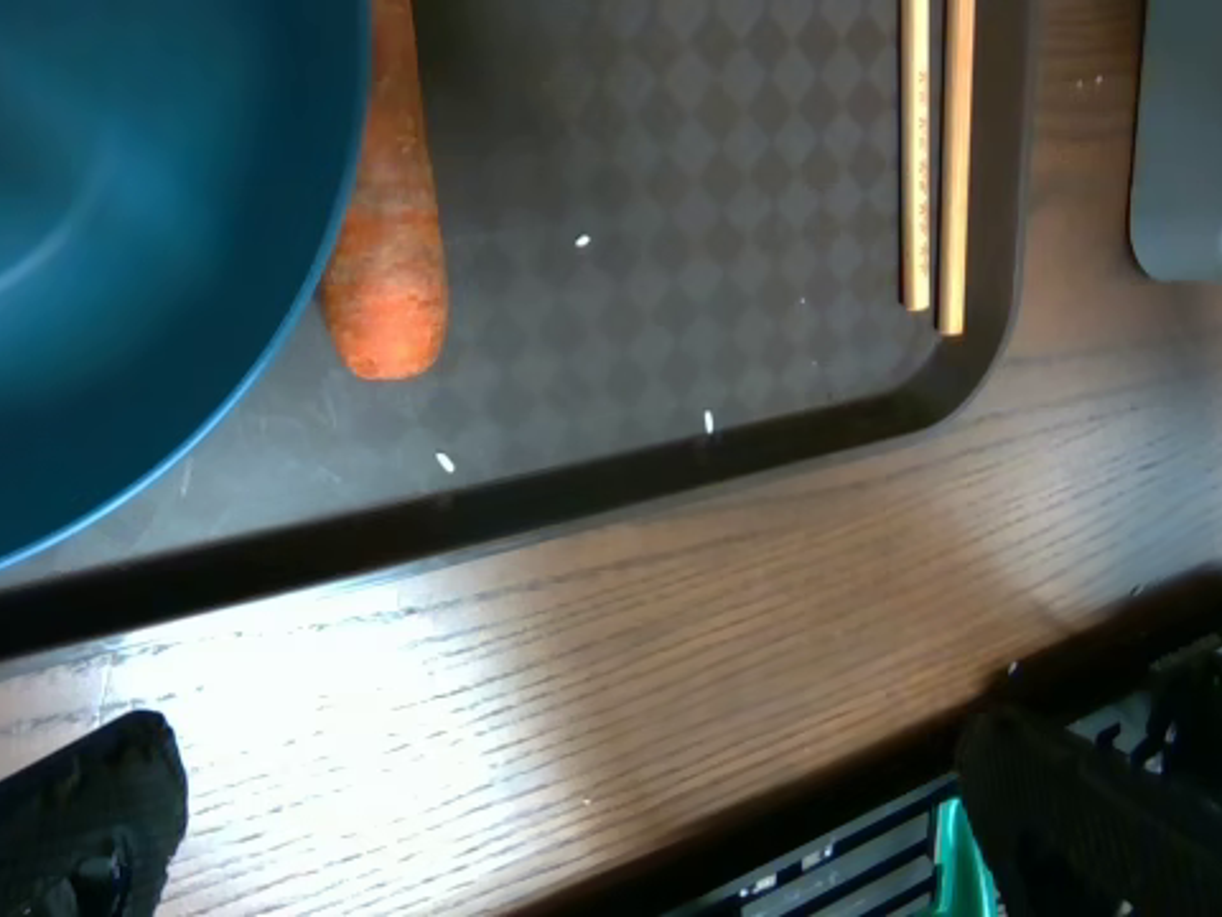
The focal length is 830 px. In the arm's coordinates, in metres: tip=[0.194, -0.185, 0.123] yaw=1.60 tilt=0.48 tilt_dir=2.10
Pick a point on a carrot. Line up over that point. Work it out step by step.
Carrot: at (388, 268)
Going straight down, the gripper lands at: (348, 484)
Offset right in the image ≈ 0.006 m
Offset up in the image ≈ 0.054 m
Image right, in the arm's axes = (cos(yaw), sin(yaw)) = (cos(1.60), sin(1.60)) = (-0.029, 1.000)
Image up, in the arm's axes = (-sin(yaw), cos(yaw)) = (-1.000, -0.029)
Move = offset right * image right + offset up * image up = 0.006 * (-0.029, 1.000) + 0.054 * (-1.000, -0.029) = (-0.054, 0.004) m
Target = tip + move = (0.194, -0.185) + (-0.054, 0.004) = (0.140, -0.181) m
Length of the move = sqrt((-0.054)^2 + 0.004^2) = 0.054 m
Lined up already (within 0.02 m)? 0.054 >= 0.02, so no
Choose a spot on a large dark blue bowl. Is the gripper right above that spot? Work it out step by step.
Large dark blue bowl: at (47, 169)
Going straight down, the gripper lands at: (348, 484)
Offset right in the image ≈ -0.058 m
Offset up in the image ≈ 0.074 m
Image right, in the arm's axes = (cos(yaw), sin(yaw)) = (cos(1.60), sin(1.60)) = (-0.029, 1.000)
Image up, in the arm's axes = (-sin(yaw), cos(yaw)) = (-1.000, -0.029)
Move = offset right * image right + offset up * image up = -0.058 * (-0.029, 1.000) + 0.074 * (-1.000, -0.029) = (-0.072, -0.060) m
Target = tip + move = (0.194, -0.185) + (-0.072, -0.060) = (0.122, -0.245) m
Length of the move = sqrt((-0.072)^2 + (-0.060)^2) = 0.094 m
Lined up (within 0.02 m)? 0.094 >= 0.02, so no
